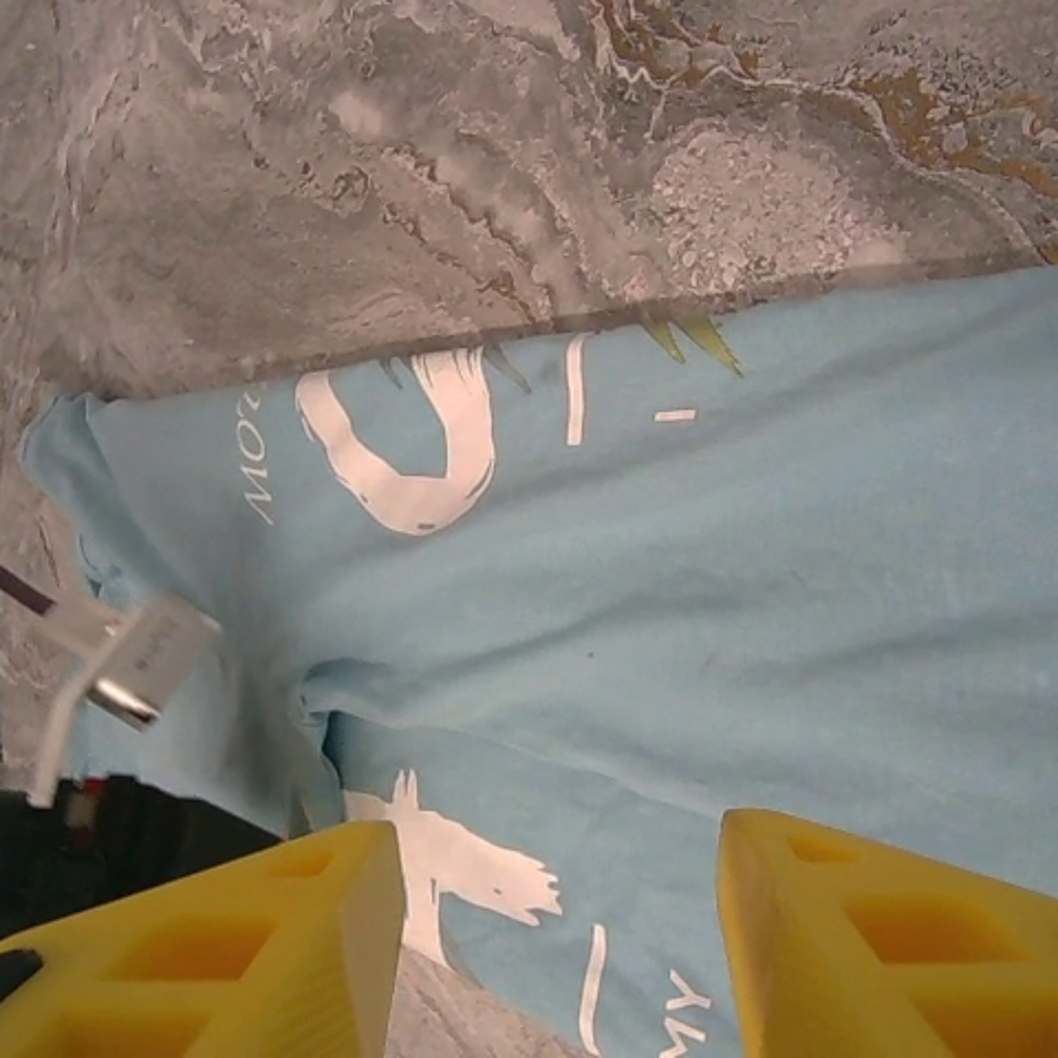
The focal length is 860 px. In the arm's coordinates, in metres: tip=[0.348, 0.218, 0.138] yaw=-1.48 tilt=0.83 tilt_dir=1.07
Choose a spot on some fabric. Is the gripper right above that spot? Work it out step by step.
Fabric: pixel (891, 571)
Going straight down, the gripper lands at: (940, 681)
Gap right in the image ≈ -0.010 m
Gap up in the image ≈ 0.023 m
Image right, in the arm's axes = (cos(yaw), sin(yaw)) = (cos(-1.48), sin(-1.48)) = (0.091, -0.996)
Image up, in the arm's axes = (-sin(yaw), cos(yaw)) = (0.996, 0.091)
Move = gap right * image right + gap up * image up = -0.010 * (0.091, -0.996) + 0.023 * (0.996, 0.091) = (0.022, 0.012) m
New position = tip + move = (0.348, 0.218) + (0.022, 0.012) = (0.370, 0.230) m
Distance to move = sqrt(0.022^2 + 0.012^2) = 0.025 m
Lined up (within 0.02 m)? 0.025 >= 0.02, so no
